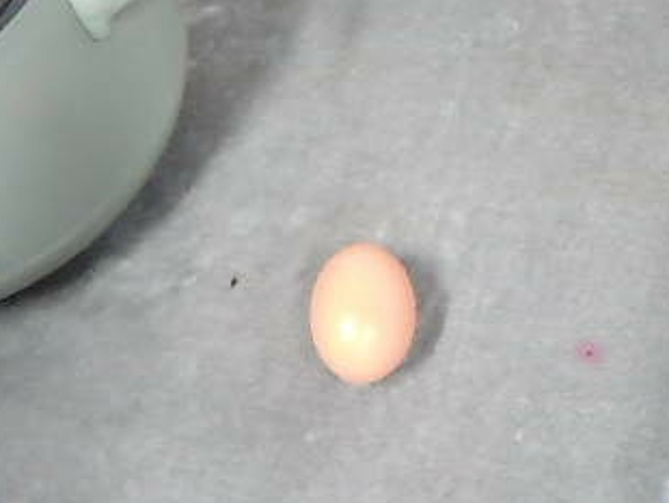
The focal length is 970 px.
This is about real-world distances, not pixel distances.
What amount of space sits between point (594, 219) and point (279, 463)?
167 millimetres

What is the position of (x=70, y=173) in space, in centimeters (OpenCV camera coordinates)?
(-10.7, -3.1, 39.8)

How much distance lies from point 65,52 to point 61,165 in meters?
0.045

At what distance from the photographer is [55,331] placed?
43.9cm

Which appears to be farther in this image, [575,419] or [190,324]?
[190,324]

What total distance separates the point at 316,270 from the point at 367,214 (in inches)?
1.39

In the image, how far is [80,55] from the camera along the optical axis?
37.9 cm

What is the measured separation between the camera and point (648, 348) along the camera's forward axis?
37.9cm

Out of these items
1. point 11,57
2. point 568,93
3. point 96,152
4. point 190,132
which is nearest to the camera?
point 11,57

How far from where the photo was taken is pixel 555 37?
46.6 cm

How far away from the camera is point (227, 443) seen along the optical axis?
15.56 inches

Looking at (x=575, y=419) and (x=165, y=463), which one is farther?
(x=165, y=463)

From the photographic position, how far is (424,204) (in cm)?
43.4

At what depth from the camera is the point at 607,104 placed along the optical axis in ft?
1.444

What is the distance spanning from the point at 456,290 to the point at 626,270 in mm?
70

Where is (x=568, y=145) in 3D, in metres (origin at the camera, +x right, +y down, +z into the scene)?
(0.104, -0.047, 0.434)

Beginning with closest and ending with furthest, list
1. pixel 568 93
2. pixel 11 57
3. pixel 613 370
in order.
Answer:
pixel 11 57
pixel 613 370
pixel 568 93

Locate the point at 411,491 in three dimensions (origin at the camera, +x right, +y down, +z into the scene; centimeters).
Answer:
(3.0, 9.3, 37.0)

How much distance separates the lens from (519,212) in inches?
16.63

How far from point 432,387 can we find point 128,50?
18.3cm

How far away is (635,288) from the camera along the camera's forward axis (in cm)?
39.3

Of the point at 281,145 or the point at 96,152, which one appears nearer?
the point at 96,152

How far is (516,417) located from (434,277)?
0.072m
